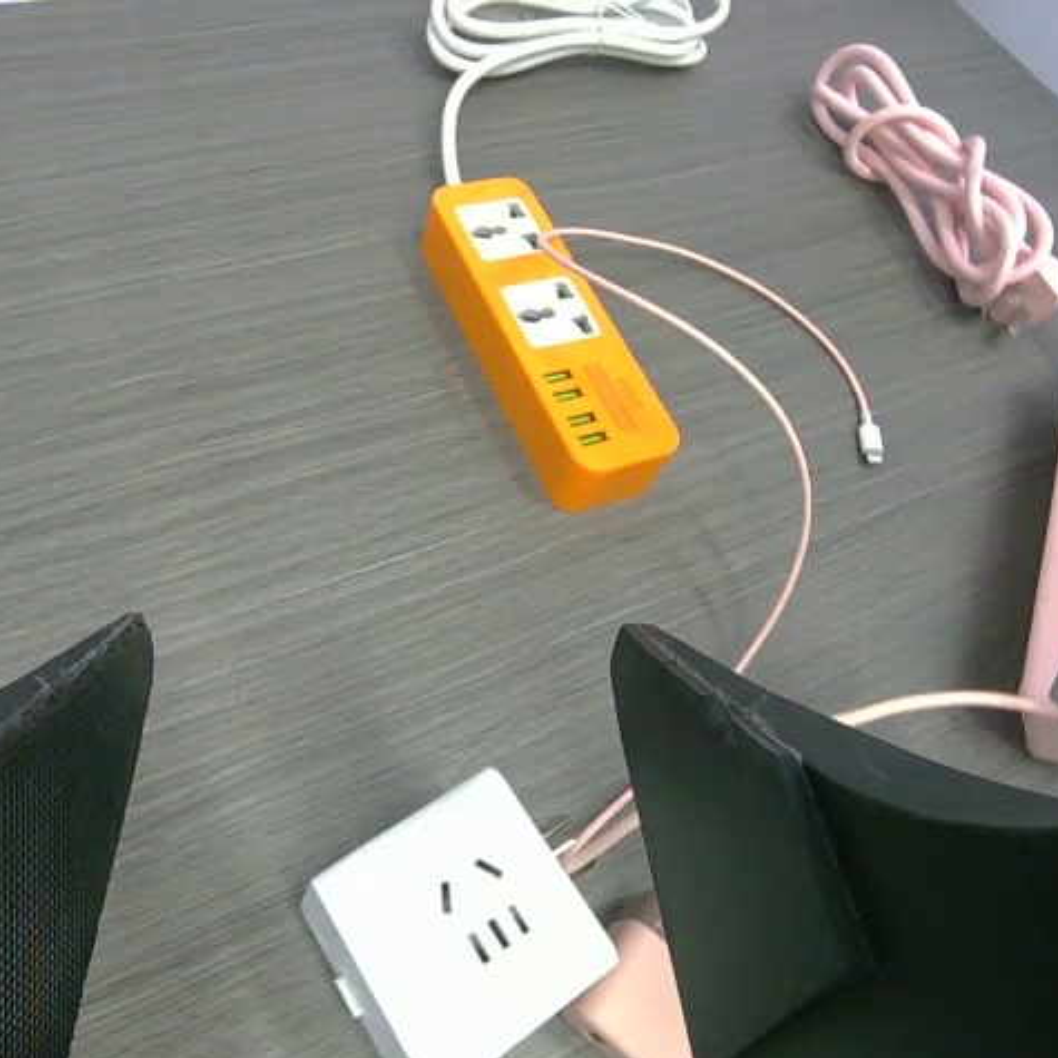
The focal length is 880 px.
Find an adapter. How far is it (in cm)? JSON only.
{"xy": [595, 428], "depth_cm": 33.8}
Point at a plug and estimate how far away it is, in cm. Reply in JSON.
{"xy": [457, 934], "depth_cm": 21.6}
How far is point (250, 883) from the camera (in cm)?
26.8
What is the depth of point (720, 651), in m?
0.335
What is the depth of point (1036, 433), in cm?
42.2
